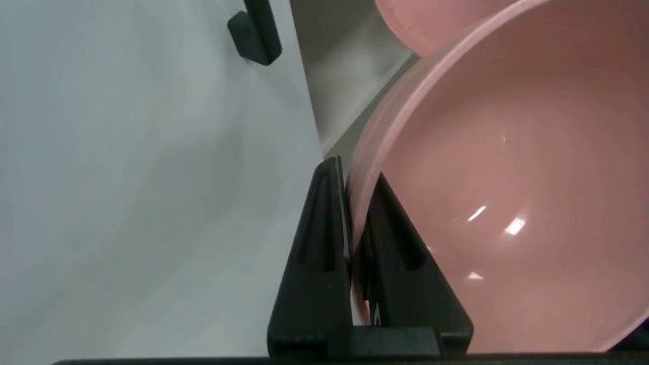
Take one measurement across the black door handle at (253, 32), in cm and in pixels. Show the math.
True size ≈ 2.4 cm
Opposite edges: (233, 39), (275, 26)
Size in the image = √((275 − 233)² + (39 − 26)²) = 44 px
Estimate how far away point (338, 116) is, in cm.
38.8
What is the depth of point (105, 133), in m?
0.147
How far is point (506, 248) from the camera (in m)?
0.165
